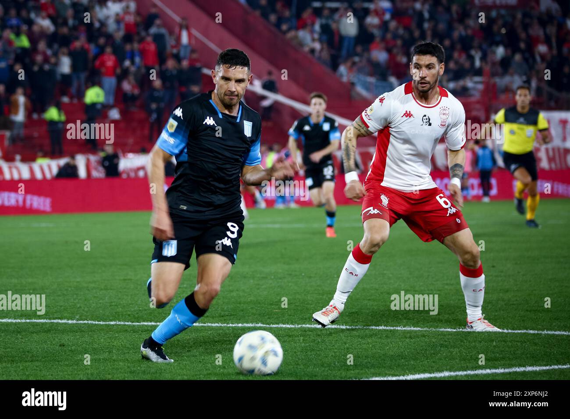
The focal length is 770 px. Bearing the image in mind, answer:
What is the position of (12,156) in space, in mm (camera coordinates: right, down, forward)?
(-7988, -1546, 22531)

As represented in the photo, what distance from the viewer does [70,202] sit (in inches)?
861

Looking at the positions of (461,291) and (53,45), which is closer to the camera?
(461,291)

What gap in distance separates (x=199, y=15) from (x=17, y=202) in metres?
10.3

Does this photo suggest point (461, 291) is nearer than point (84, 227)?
Yes

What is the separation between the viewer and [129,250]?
12656mm

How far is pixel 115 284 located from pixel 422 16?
2483 centimetres

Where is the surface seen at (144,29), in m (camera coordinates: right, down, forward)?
(-4.82, -6.17, 26.39)

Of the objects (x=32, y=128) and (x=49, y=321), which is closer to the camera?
(x=49, y=321)

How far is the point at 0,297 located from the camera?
321 inches

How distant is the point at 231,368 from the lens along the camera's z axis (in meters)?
5.17

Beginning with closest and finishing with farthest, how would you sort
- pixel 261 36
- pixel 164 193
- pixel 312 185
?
pixel 164 193 < pixel 312 185 < pixel 261 36

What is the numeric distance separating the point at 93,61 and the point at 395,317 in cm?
2004

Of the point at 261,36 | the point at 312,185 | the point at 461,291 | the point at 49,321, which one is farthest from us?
the point at 261,36

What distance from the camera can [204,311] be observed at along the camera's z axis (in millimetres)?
5430

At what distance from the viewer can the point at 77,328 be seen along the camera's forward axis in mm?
6523

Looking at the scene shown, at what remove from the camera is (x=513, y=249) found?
12148 millimetres

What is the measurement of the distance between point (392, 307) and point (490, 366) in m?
2.34

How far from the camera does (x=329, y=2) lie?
32844 millimetres

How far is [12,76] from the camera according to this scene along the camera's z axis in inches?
917

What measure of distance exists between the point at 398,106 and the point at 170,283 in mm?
2565

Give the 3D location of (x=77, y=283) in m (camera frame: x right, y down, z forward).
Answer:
(-2.45, 0.88, 9.09)

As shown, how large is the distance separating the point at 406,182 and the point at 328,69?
70.5 feet
